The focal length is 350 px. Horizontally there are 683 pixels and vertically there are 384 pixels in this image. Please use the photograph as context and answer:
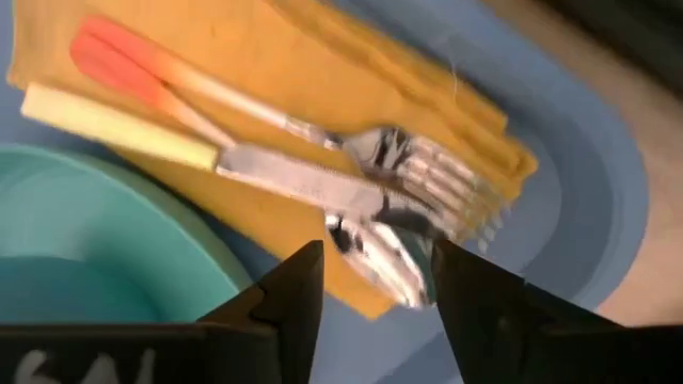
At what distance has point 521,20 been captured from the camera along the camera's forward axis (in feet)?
0.39

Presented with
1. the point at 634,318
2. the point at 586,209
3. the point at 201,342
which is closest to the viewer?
the point at 201,342

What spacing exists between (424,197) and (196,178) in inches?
4.31

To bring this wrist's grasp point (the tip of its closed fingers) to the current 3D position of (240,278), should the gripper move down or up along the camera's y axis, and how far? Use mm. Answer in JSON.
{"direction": "down", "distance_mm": 22}

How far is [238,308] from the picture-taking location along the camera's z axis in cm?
6.2

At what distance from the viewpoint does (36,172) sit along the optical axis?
19.4 cm

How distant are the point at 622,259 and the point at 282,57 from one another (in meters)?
0.15

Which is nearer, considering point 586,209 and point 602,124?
point 602,124

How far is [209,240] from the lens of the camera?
163mm

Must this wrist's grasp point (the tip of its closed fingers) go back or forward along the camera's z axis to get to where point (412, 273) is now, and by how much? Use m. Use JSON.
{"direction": "forward", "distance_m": 0.028}

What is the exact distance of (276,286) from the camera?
0.07 m

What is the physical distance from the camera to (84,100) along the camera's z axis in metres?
0.16

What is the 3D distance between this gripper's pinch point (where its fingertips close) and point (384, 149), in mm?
44

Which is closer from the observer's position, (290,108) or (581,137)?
(581,137)

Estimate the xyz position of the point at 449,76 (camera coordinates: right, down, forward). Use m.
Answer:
(0.038, -0.042, 0.122)

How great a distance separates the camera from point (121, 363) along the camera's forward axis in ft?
0.12

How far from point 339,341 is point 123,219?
14.8cm

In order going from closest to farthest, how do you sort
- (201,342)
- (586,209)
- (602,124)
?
(201,342) < (602,124) < (586,209)

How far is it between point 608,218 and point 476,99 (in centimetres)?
6.3

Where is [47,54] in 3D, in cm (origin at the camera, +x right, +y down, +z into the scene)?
(-14.1, -6.7, 16.2)

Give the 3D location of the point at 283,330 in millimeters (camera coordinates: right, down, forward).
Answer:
(-10, 24, 60)

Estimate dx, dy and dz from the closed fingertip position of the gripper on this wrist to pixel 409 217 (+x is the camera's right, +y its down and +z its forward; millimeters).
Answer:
(15, -10, 22)

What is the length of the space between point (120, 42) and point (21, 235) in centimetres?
17.0

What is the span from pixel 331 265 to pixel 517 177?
0.09 meters

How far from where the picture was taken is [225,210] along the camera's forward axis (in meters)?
0.17

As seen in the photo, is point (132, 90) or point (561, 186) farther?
point (132, 90)

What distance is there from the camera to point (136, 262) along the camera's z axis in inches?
8.24
